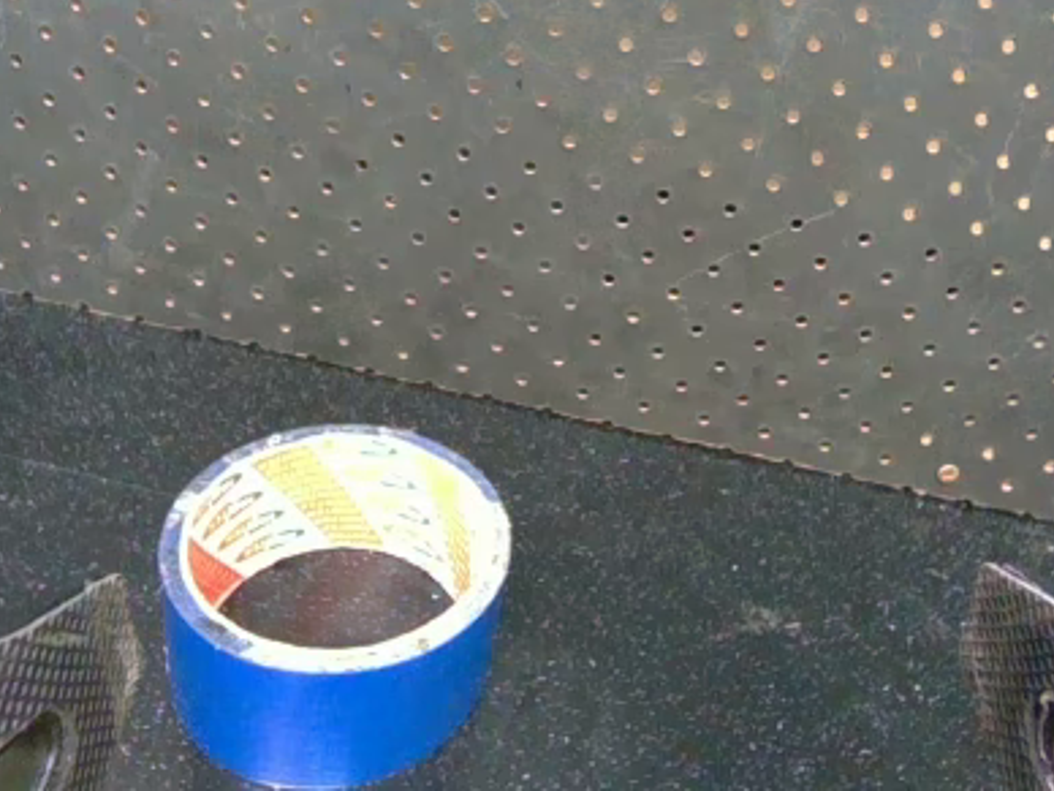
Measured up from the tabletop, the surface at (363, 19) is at fourteen centimetres.
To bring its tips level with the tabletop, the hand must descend sixteen centimetres.
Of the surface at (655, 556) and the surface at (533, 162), the surface at (533, 162) is higher.
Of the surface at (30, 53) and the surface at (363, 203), the surface at (30, 53) is higher.
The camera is twenty-three centimetres above the tabletop.
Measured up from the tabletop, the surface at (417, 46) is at fourteen centimetres.
